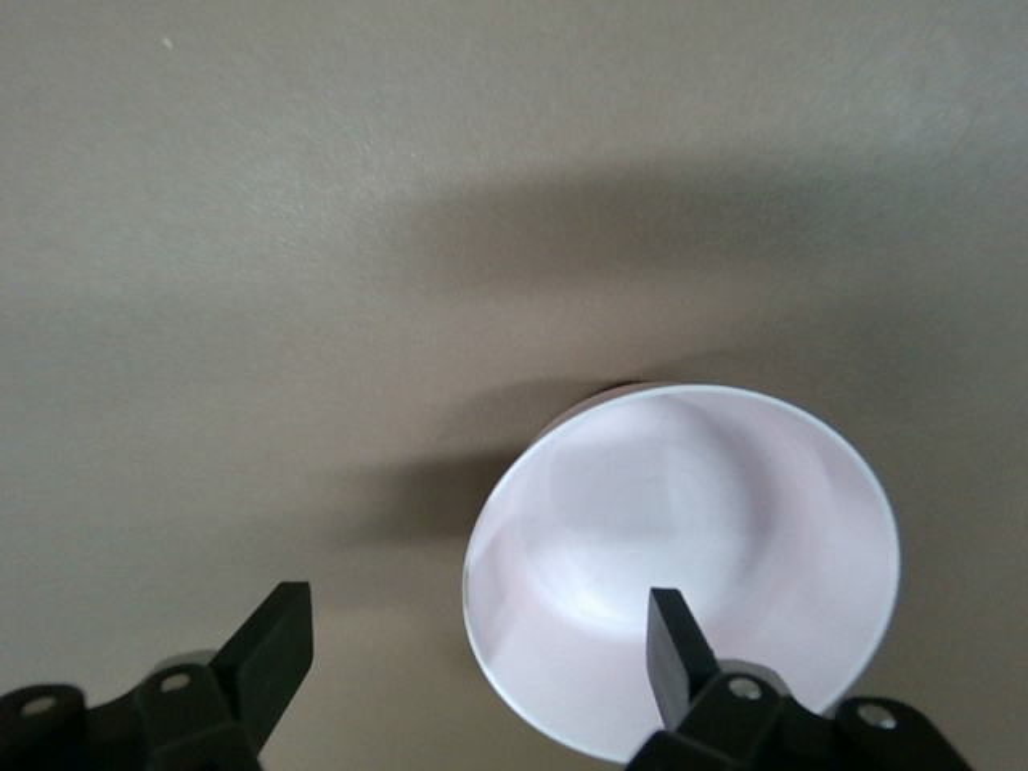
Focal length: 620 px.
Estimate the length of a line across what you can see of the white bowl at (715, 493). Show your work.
Physical span ≈ 11.8 cm
Opposite edges: (465, 615), (888, 506)
Span in pixels = √((888 − 465)² + (615 − 506)²) = 437 px
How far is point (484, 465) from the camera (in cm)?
20.4
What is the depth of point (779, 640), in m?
0.193
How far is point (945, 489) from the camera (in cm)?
20.8
